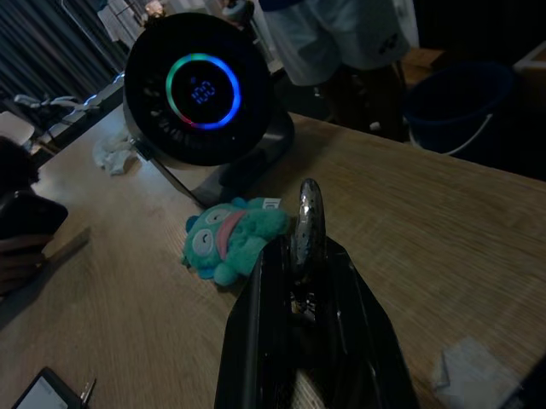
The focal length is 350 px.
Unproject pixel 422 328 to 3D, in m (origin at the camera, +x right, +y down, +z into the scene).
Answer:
(0.077, 0.066, 0.182)

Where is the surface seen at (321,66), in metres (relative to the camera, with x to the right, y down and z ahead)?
(0.120, -0.362, 0.917)

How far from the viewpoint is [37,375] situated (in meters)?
0.320

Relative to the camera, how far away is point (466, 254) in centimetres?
19.9

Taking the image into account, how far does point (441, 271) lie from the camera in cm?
20.0

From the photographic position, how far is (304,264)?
8.3cm

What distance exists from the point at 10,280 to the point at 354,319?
54.2cm

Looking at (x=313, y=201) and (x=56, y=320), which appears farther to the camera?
(x=56, y=320)

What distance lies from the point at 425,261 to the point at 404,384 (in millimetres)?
163

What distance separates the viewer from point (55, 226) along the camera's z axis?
490 millimetres

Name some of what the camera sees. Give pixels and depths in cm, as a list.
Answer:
- keys (306, 223): 8.6 cm
- small teal plush toy (231, 234): 26.8 cm

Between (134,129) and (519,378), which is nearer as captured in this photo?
(519,378)

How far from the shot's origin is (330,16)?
0.829 metres

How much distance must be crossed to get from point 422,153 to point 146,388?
274mm

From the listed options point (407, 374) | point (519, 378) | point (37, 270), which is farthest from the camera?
point (37, 270)

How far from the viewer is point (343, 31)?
0.839 meters

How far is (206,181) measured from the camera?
42.1 centimetres

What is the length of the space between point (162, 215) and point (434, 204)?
0.312 m
